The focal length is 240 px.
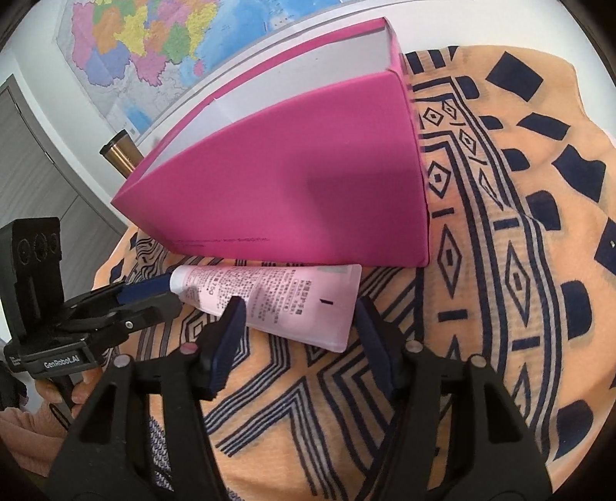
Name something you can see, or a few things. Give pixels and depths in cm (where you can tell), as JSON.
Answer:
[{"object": "grey door", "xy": [34, 173]}, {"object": "bronze flask", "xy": [121, 152], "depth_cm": 40.5}]

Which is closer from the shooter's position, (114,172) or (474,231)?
(474,231)

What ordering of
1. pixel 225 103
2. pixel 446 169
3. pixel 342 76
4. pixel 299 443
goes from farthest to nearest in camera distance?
pixel 225 103 > pixel 342 76 > pixel 446 169 > pixel 299 443

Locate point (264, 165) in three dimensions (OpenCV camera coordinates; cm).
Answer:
(-1.4, -3.1, 9.2)

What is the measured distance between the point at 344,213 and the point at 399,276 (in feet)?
0.173

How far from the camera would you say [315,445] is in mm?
84

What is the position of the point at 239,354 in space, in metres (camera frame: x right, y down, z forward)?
(-0.039, 0.074, 0.140)

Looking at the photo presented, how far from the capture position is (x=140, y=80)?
1.186 feet

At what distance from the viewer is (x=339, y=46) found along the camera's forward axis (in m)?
0.205

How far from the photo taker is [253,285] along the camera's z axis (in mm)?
138

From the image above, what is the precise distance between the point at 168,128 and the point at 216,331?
0.588 meters

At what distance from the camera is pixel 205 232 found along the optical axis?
0.172 metres

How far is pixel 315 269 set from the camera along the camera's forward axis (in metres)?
0.137

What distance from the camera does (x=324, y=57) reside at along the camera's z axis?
22.4 centimetres

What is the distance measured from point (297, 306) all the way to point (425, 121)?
0.216 meters

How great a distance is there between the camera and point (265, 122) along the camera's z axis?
0.074 meters

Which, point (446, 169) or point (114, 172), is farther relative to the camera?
point (114, 172)

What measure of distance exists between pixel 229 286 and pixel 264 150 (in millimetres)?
92
